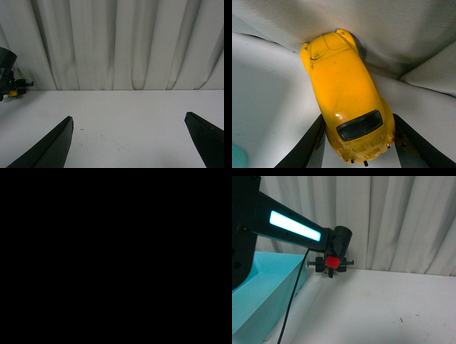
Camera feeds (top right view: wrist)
the yellow beetle toy at (x=344, y=98) physical width: 3 centimetres
the yellow beetle toy at (x=344, y=98) length estimate: 8 centimetres
